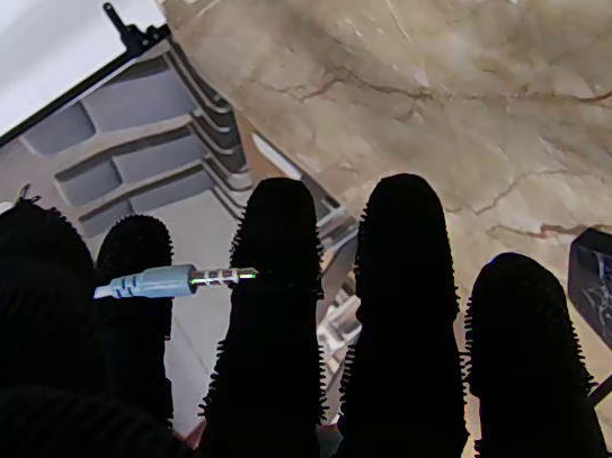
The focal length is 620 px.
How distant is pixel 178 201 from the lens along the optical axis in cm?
82.0

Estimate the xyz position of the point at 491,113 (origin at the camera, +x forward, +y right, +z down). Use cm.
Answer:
(27.9, 8.1, -5.2)

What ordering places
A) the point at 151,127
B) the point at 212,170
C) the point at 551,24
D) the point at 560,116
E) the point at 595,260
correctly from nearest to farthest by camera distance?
the point at 551,24 → the point at 560,116 → the point at 595,260 → the point at 212,170 → the point at 151,127

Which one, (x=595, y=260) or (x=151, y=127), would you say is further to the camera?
(x=151, y=127)

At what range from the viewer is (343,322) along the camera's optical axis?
0.619m

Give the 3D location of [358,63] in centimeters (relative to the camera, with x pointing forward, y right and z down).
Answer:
(36.5, 3.1, -9.9)

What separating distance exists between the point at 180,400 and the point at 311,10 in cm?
41.4

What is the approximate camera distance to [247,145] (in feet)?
2.803

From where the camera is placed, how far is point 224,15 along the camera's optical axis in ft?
1.761

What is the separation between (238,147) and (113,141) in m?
0.202

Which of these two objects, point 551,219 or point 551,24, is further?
point 551,219

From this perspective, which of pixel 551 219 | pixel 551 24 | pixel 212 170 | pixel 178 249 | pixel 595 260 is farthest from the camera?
pixel 212 170

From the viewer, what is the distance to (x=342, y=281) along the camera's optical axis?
648 mm

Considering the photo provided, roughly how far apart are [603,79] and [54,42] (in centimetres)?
155.5

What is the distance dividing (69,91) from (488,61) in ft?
2.534

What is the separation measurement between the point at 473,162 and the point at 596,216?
7.6 centimetres

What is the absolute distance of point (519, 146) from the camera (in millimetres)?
281

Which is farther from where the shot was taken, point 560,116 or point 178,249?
point 178,249

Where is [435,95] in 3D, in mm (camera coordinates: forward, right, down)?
(312, 64, -68)

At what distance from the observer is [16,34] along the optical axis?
1441 millimetres

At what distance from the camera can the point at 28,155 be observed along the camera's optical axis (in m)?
0.879

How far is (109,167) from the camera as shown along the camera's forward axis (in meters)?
0.897

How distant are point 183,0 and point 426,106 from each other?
0.413 meters
